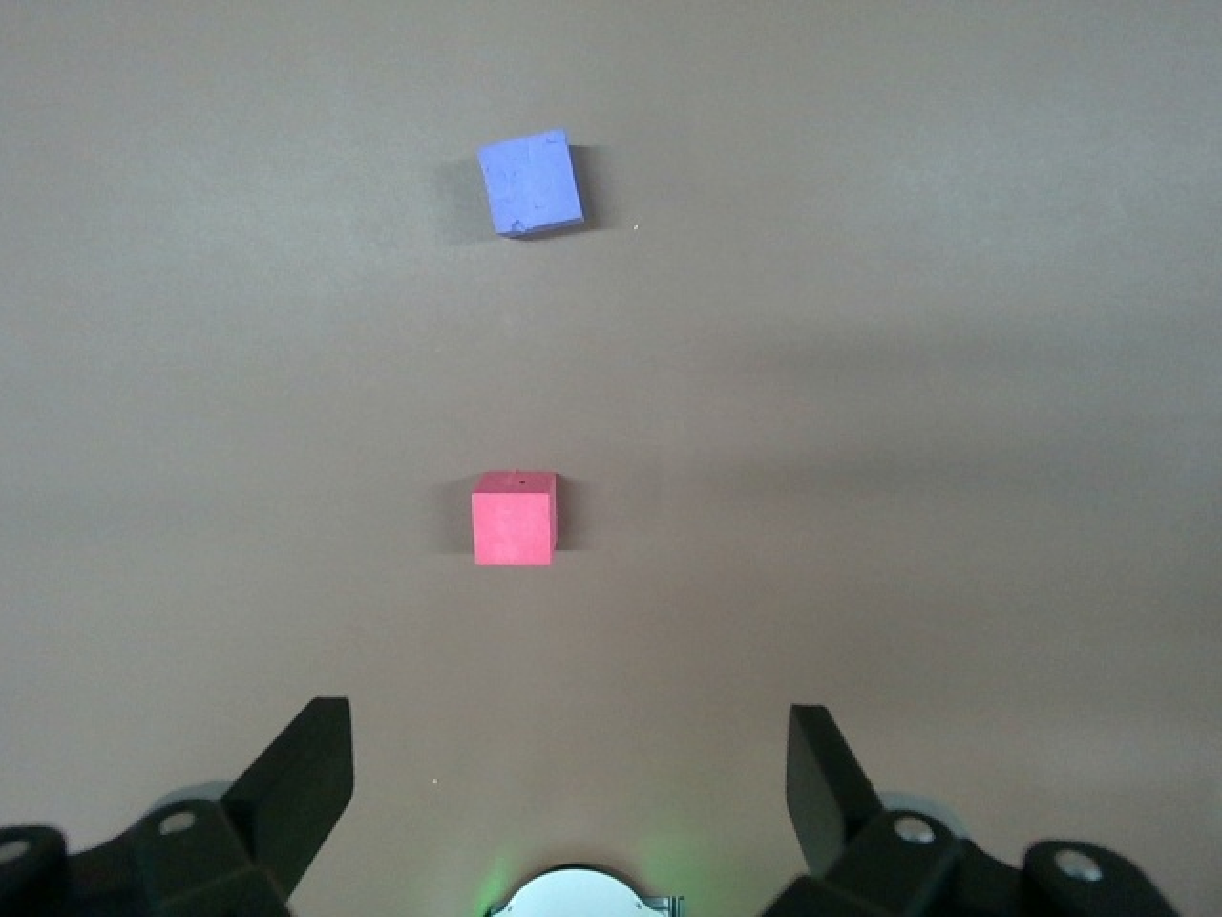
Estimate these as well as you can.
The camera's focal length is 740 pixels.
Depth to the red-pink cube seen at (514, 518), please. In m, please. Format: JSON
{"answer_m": 0.57}
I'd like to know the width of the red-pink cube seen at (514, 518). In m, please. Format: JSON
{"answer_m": 0.06}
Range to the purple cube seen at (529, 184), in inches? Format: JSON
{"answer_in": 20}
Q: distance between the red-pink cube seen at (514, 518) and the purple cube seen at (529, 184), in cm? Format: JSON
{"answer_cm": 24}
